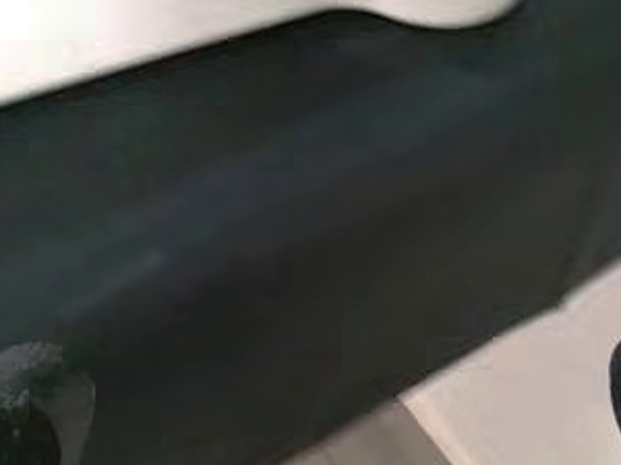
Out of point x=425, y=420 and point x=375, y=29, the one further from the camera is point x=425, y=420.
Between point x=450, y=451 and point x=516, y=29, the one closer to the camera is point x=516, y=29.
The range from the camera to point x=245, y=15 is 9 inches.
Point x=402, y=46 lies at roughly 10 inches from the camera.
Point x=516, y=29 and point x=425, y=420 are 27 inches apart.
